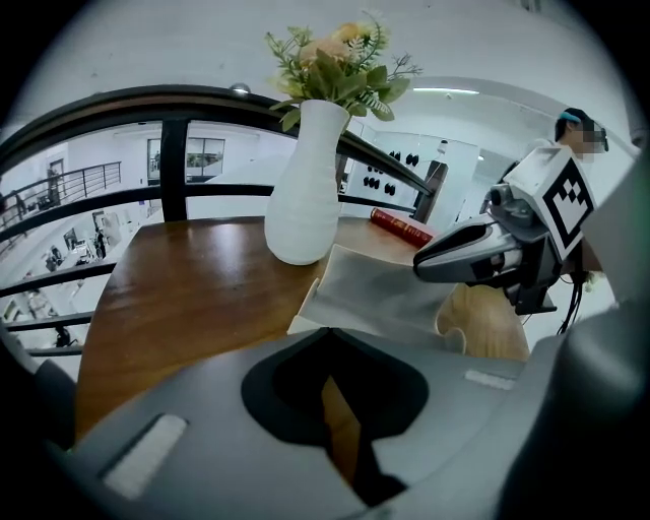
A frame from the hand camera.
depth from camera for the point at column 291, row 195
~160 mm.

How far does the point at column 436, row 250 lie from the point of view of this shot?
~156 mm.

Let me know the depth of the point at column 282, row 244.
~180 mm.

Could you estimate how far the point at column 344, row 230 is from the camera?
~400 mm.

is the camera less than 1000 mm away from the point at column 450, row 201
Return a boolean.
False

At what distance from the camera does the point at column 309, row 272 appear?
~203 mm.

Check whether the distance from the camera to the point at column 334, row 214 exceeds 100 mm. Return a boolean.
True

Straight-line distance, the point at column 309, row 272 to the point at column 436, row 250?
~160 mm.

